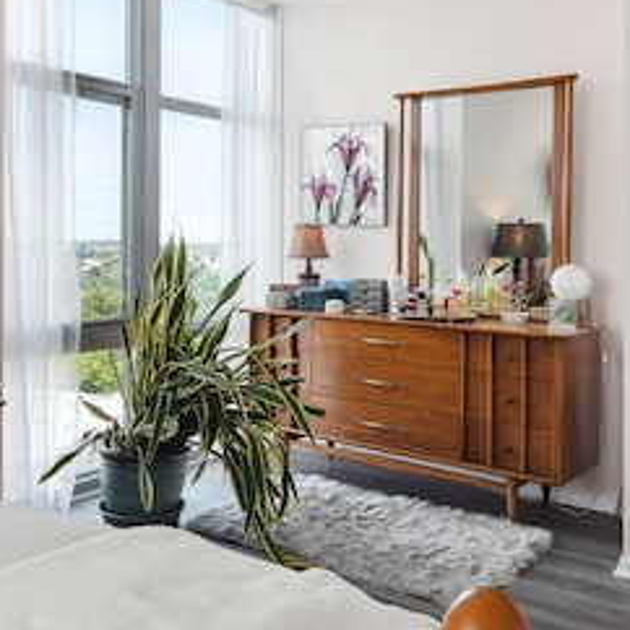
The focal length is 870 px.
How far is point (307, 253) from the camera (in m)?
4.50
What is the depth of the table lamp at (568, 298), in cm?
367.3
